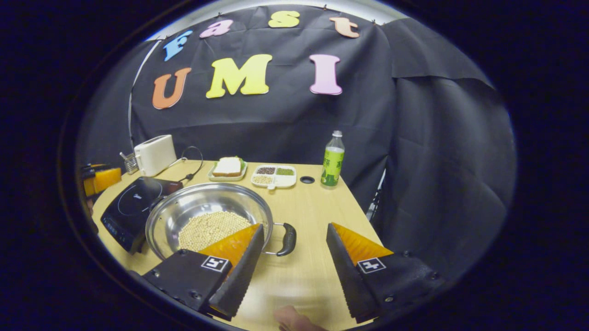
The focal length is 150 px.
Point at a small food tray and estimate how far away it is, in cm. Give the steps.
Pixel: (267, 178)
Opposite edges: (251, 176), (296, 176)
Apparent size = 296 - 251 = 45 px
Real size ≈ 16.8 cm
Distance = focal length * real size / apparent size = 150 * 16.8 / 45 = 56.0 cm
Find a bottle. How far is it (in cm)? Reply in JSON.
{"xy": [334, 147], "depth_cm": 43.8}
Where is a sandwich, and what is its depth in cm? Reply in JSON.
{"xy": [230, 164], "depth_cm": 56.6}
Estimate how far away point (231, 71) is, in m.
0.596
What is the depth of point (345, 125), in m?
0.746
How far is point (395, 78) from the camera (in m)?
0.591
